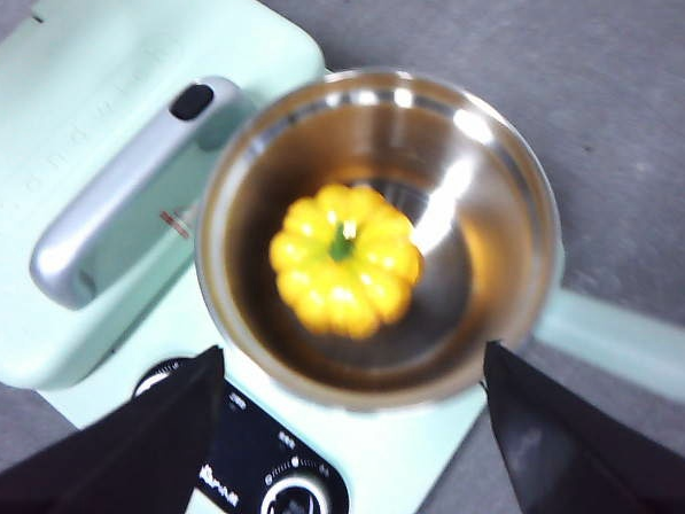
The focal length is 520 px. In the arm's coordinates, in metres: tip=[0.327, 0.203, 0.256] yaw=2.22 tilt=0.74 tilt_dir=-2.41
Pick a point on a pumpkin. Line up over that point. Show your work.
Pumpkin: at (343, 257)
Where the gripper would land: (368, 390)
Error right in the picture ~ -0.012 m
Error up in the picture ~ 0.065 m
Picture right, in the arm's axes = (cos(yaw), sin(yaw)) = (cos(2.22), sin(2.22)) = (-0.605, 0.797)
Picture up, in the arm's axes = (-sin(yaw), cos(yaw)) = (-0.797, -0.605)
Move = error right * picture right + error up * picture up = -0.012 * (-0.605, 0.797) + 0.065 * (-0.797, -0.605) = (-0.045, -0.049) m
Target = tip + move = (0.327, 0.203) + (-0.045, -0.049) = (0.282, 0.154) m
Length of the move = sqrt((-0.045)**2 + (-0.049)**2) = 0.067 m
Lined up to begin with (within 0.02 m)? 0.067 >= 0.02, so no
